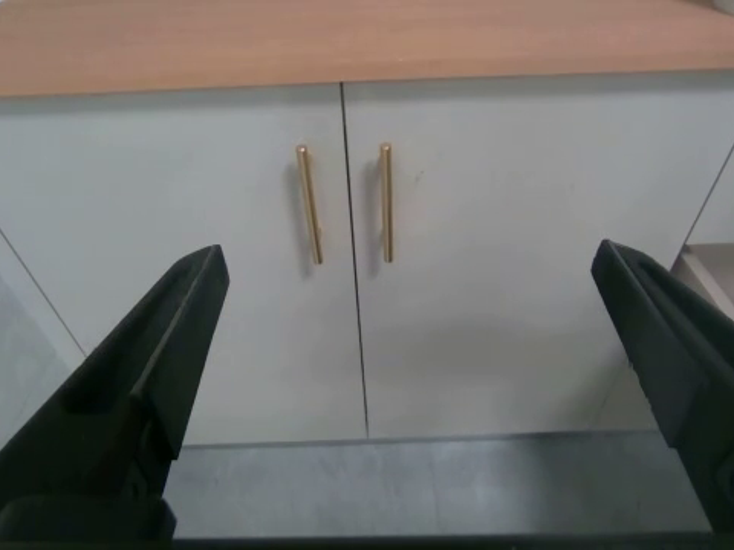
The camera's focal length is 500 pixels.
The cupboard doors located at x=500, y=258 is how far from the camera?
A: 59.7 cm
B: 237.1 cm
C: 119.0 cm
A
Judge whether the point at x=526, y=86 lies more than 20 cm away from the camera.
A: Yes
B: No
A
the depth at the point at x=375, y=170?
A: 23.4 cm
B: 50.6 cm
B
